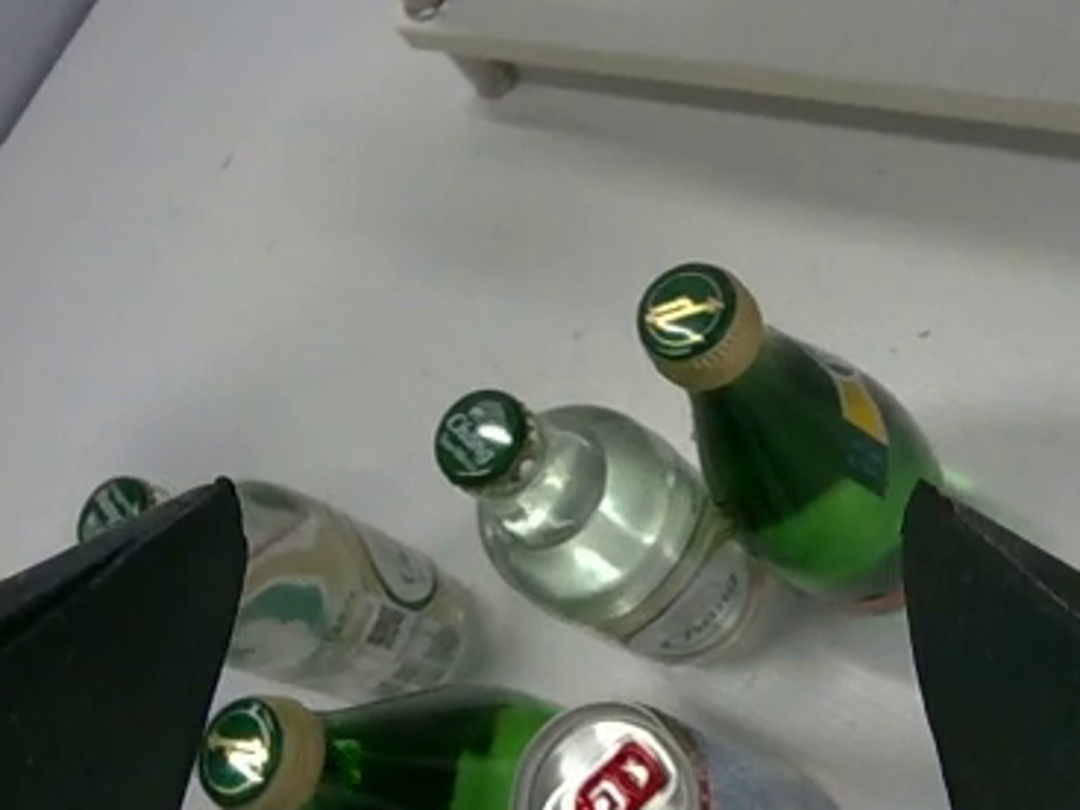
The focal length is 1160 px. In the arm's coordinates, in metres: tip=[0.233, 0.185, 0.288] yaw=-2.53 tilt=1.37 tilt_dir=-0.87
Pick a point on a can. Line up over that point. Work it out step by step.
Can: pixel (644, 808)
Going straight down, the gripper lands at: (967, 787)
Error right in the picture ≈ -0.056 m
Error up in the picture ≈ -0.018 m
Picture right, in the arm's axes = (cos(yaw), sin(yaw)) = (cos(-2.53), sin(-2.53)) = (-0.819, -0.574)
Picture up, in the arm's axes = (-sin(yaw), cos(yaw)) = (0.574, -0.819)
Move = error right × picture right + error up × picture up = -0.056 × (-0.819, -0.574) + (-0.018) × (0.574, -0.819) = (0.036, 0.047) m
New position = tip + move = (0.233, 0.185) + (0.036, 0.047) = (0.269, 0.232) m
Length of the move = √(0.036² + 0.047²) = 0.059 m
Already lined up (within 0.02 m)? 0.059 ≥ 0.02, so no
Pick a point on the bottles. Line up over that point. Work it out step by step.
Bottles: pixel (600, 526)
Going straight down, the gripper lands at: (967, 787)
Error right in the picture ≈ -0.072 m
Error up in the picture ≈ 0.059 m
Picture right, in the arm's axes = (cos(yaw), sin(yaw)) = (cos(-2.53), sin(-2.53)) = (-0.819, -0.574)
Picture up, in the arm's axes = (-sin(yaw), cos(yaw)) = (0.574, -0.819)
Move = error right × picture right + error up × picture up = -0.072 × (-0.819, -0.574) + 0.059 × (0.574, -0.819) = (0.093, -0.007) m
New position = tip + move = (0.233, 0.185) + (0.093, -0.007) = (0.326, 0.178) m
Length of the move = √(0.093² + (-0.007)²) = 0.093 m
Already lined up (within 0.02 m)? 0.093 ≥ 0.02, so no
